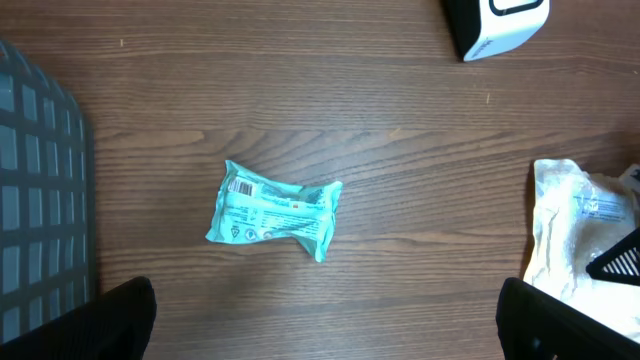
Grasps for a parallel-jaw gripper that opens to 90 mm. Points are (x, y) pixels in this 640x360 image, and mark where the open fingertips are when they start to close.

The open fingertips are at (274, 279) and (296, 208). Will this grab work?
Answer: No

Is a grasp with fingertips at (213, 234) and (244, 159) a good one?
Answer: No

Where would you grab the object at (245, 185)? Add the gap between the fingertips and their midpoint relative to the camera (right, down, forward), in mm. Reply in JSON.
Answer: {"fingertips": [[265, 251], [281, 173]], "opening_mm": 85, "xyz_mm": [-52, 33, 348]}

